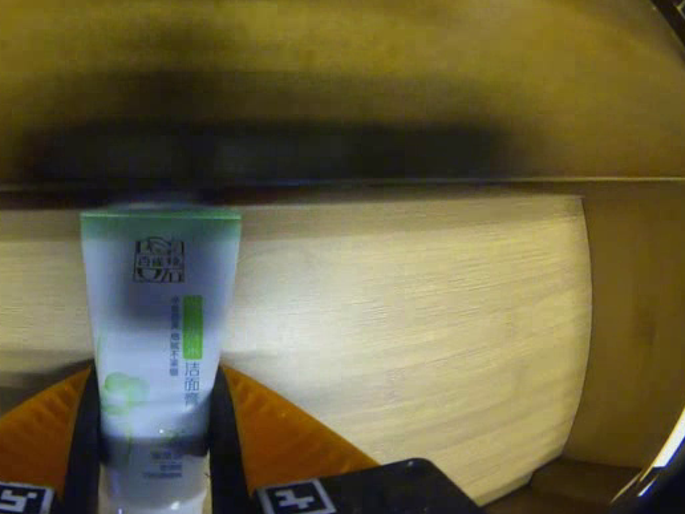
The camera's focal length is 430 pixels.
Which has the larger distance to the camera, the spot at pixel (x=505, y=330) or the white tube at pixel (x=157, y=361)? I think the spot at pixel (x=505, y=330).
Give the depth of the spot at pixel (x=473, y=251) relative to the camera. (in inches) Maybe 7.3 inches.
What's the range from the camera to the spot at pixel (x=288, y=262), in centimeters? Maybe 15.4 centimeters.
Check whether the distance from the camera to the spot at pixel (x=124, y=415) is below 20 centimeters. yes
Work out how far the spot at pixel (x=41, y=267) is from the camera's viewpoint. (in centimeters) 11.4 centimeters or so.
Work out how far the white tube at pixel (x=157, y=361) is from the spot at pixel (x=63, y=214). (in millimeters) Best guess: 61 millimeters.
